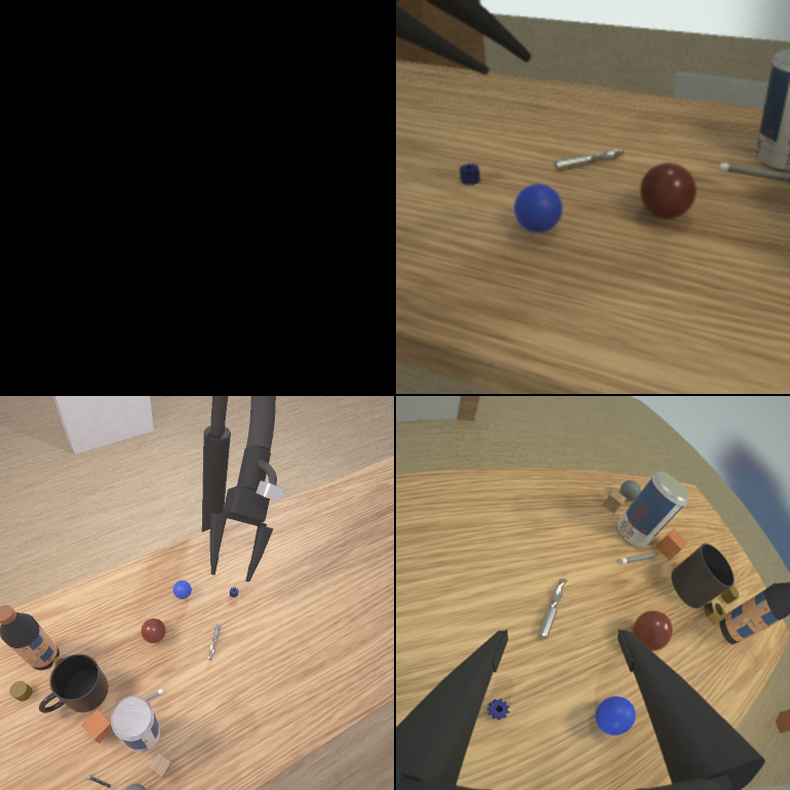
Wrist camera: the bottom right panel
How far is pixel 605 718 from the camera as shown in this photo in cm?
23.9

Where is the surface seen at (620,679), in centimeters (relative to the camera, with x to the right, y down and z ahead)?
(3.5, 10.3, 30.6)

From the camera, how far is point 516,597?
0.293m

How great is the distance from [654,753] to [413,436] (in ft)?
7.082

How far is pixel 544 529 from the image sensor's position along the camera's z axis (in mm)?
365

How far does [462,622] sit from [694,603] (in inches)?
14.05

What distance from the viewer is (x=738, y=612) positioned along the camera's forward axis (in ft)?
1.382

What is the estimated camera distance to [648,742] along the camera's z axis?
27.9 centimetres

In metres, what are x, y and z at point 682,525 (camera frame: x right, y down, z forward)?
(0.209, -0.153, 0.570)

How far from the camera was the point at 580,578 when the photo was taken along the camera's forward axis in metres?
0.351

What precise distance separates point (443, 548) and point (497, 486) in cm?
14.9

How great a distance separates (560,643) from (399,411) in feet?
7.286

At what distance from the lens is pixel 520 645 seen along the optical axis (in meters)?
0.268

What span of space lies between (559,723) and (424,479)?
375mm

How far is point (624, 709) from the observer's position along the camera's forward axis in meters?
0.241

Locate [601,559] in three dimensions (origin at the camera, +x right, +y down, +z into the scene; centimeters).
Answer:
(1.4, -5.0, 38.8)

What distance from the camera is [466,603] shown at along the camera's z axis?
26.0cm
